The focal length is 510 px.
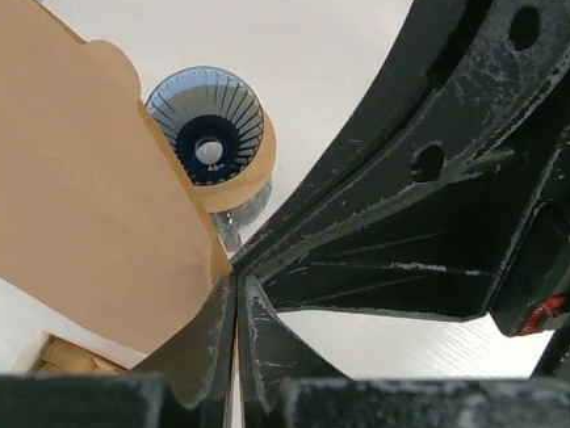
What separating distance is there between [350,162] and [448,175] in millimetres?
29

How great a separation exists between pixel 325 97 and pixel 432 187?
1.592ft

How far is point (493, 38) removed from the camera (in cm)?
10.5

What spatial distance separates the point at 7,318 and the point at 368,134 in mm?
502

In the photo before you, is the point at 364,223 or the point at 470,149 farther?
the point at 364,223

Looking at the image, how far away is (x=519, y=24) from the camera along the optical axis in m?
0.099

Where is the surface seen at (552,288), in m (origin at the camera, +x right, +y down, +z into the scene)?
(0.068, 0.019, 0.137)

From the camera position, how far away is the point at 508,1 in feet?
0.331

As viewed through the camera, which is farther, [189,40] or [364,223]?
[189,40]

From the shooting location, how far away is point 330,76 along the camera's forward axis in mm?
598

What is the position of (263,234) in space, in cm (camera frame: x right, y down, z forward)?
(-0.7, 0.6, 15.1)

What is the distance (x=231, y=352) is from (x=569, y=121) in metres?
0.079

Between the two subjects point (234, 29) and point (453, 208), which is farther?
point (234, 29)

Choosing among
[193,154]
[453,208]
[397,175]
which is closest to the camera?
[397,175]

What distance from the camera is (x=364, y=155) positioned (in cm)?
13.4

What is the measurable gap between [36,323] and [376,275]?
460 mm

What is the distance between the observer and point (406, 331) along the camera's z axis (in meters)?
0.506

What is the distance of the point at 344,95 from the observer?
590 millimetres

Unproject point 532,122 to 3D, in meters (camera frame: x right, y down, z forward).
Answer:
(0.053, -0.019, 0.114)

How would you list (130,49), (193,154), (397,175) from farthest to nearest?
(130,49)
(193,154)
(397,175)

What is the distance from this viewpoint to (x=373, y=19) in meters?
0.624

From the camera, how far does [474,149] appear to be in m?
0.110
